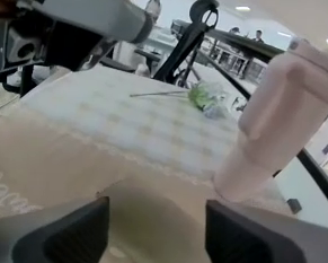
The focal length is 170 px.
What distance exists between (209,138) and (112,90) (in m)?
0.29

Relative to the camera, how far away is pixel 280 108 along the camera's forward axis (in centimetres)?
16.7

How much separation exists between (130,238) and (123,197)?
0.05 metres

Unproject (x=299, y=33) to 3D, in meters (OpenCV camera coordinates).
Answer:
(3.776, -2.602, 3.526)

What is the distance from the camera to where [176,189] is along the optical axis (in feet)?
0.90

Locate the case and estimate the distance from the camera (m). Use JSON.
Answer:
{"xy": [164, 245], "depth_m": 0.174}

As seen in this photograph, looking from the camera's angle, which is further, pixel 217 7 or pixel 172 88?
pixel 217 7

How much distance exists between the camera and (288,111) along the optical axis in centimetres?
16.7

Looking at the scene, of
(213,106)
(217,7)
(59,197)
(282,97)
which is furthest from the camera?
(217,7)

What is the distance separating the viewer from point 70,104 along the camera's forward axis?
34.1cm

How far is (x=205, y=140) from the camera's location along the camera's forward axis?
411 millimetres

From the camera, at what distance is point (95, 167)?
0.25m

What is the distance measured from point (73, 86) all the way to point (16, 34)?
1.049ft

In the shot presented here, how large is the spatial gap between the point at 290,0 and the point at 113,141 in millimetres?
5418

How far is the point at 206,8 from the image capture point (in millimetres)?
790

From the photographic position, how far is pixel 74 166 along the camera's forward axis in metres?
0.24

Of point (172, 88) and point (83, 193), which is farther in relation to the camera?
point (172, 88)

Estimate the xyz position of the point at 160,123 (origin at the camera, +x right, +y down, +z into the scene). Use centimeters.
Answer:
(-0.8, -1.9, 40.5)
